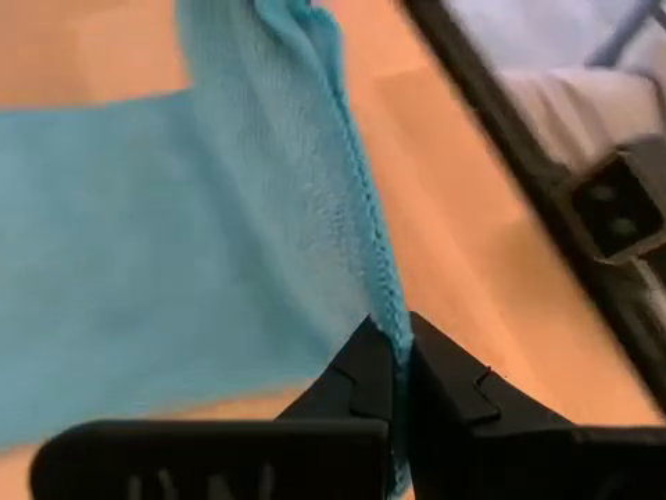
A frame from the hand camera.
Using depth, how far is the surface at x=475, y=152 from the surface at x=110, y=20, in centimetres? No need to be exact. about 21cm
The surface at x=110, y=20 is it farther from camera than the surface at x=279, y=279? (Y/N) Y
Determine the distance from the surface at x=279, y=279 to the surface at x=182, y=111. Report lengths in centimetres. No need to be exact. about 10cm
